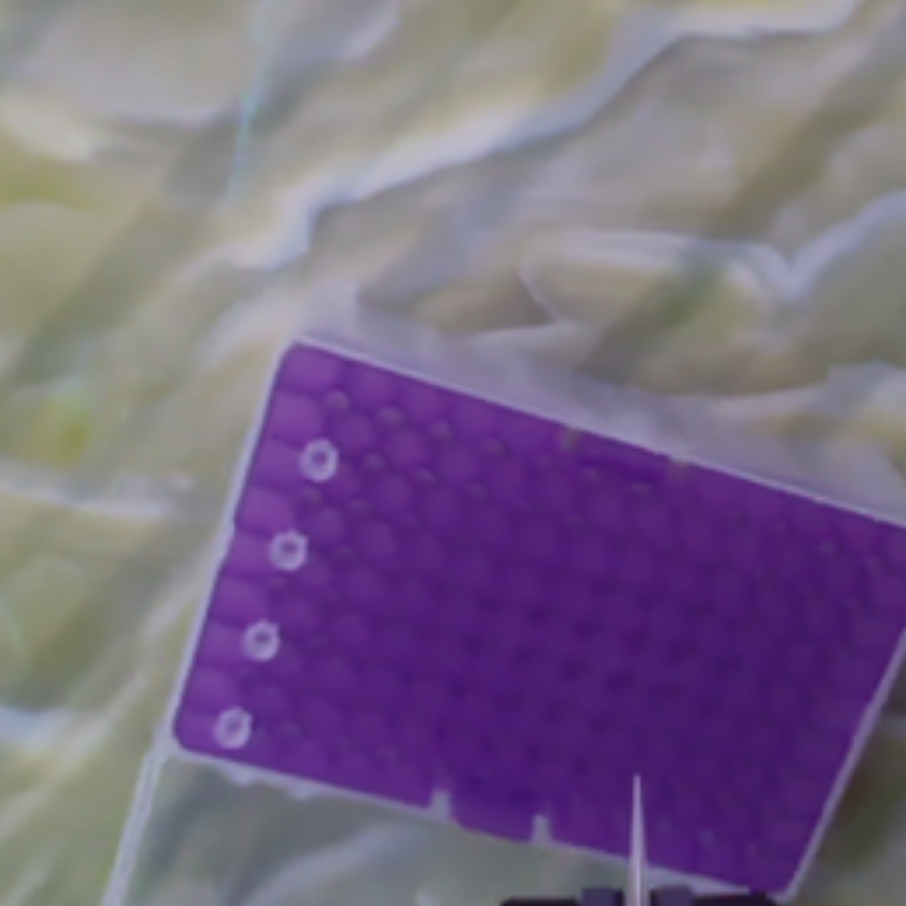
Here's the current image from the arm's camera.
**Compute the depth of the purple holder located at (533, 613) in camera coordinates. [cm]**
Estimated at 27.7 cm.

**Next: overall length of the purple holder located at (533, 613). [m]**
I'd guess 0.120 m.

